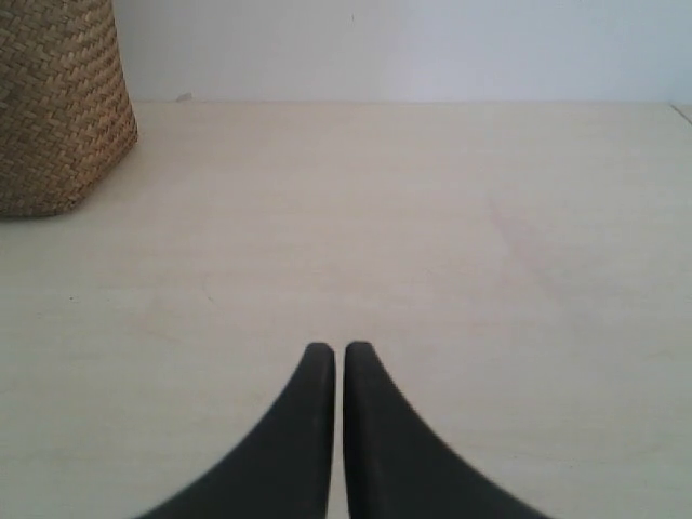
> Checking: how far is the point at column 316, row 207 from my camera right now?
about 487 mm
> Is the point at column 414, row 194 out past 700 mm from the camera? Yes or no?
no
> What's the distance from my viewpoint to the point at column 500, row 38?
about 635 mm
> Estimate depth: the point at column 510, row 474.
about 277 mm
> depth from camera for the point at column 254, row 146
about 589 mm
